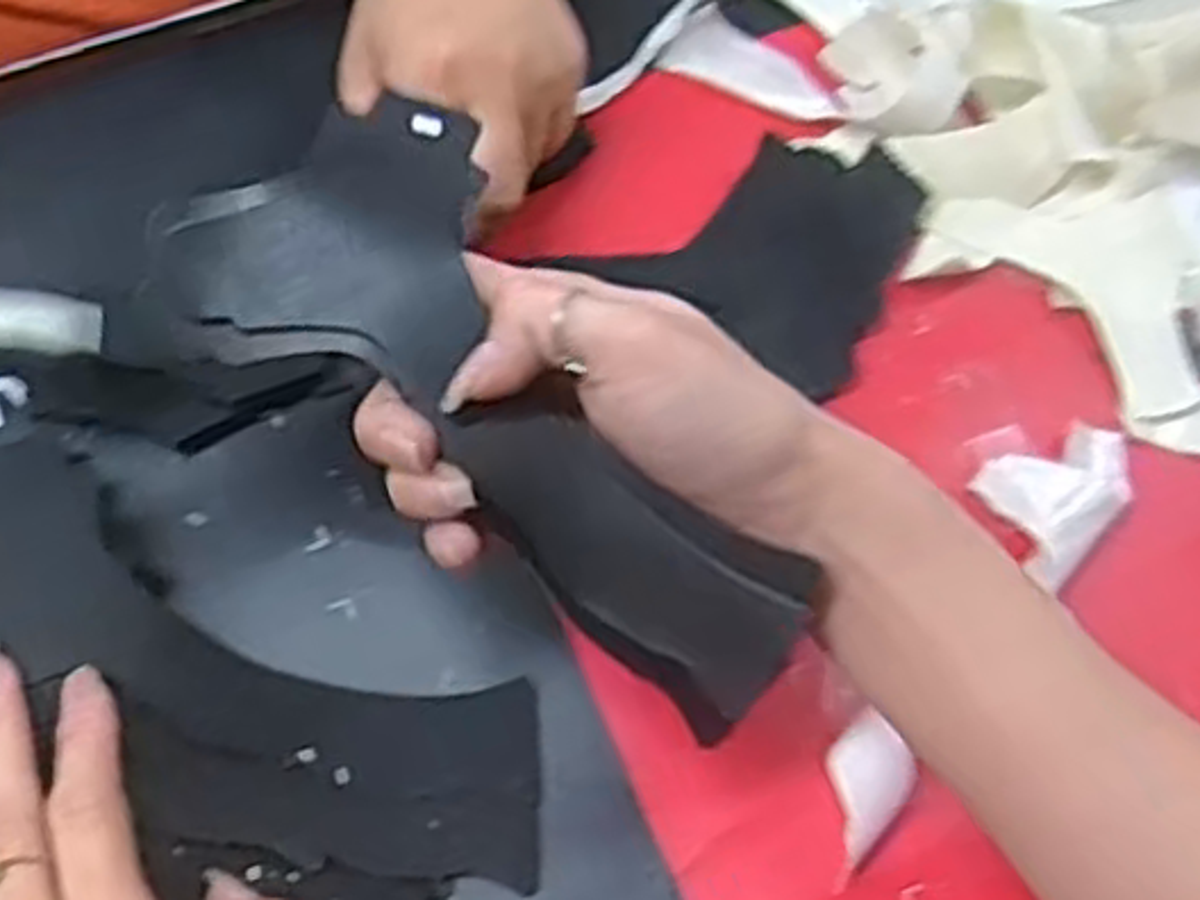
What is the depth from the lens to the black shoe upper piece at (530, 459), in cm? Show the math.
Edge pixels: (177, 205), (798, 643)
Real size across the view ~ 19.7 cm
Size in the image = sqrt((798 - 177)**2 + (643 - 205)**2) = 760 px
Focal length ~ 1400 px
Distance from the camera = focal length * real size / size in the image = 1400 * 19.7 / 760 = 36.3 cm
